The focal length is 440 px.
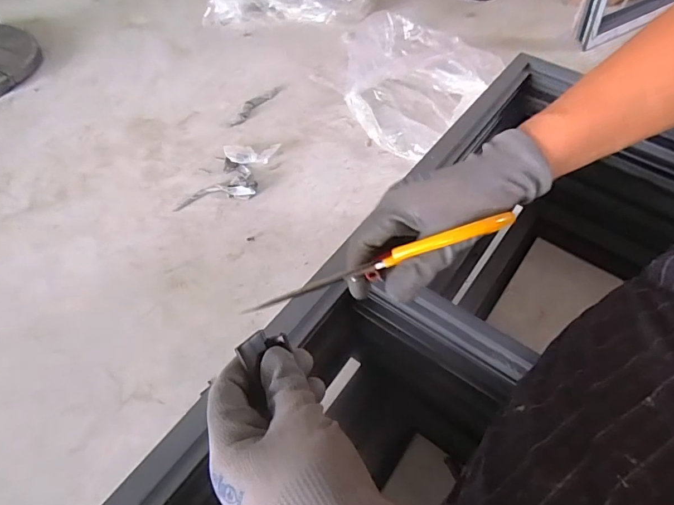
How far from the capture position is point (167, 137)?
125.5cm

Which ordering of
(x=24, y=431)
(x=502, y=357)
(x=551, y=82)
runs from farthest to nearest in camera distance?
(x=551, y=82)
(x=24, y=431)
(x=502, y=357)

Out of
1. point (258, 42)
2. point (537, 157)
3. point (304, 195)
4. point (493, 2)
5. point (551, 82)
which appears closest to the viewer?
point (537, 157)

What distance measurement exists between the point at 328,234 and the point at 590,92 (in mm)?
752

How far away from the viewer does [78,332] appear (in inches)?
32.92

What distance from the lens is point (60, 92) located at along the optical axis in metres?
1.36

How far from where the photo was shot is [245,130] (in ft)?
4.19

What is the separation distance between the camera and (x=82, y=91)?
4.445ft

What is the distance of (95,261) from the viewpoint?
0.96 metres

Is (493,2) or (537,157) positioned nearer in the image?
(537,157)

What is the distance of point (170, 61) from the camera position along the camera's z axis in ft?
4.92

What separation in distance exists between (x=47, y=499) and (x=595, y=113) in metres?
0.89

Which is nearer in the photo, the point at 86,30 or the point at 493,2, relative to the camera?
the point at 86,30

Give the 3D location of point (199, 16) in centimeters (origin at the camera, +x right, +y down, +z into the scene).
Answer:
(-54.4, -93.3, 174.0)

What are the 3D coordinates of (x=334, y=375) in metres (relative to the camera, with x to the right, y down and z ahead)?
(-0.005, 0.187, 0.664)

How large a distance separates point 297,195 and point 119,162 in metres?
0.49

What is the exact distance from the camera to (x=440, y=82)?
1.39 m

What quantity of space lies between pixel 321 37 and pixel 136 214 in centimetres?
102.8

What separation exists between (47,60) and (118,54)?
0.24 metres

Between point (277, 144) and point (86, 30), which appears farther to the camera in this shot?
point (86, 30)

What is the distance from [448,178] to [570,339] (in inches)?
6.17

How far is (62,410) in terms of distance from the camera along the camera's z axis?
75.4 centimetres

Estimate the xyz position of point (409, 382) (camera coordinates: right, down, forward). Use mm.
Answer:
(111, 199, 678)
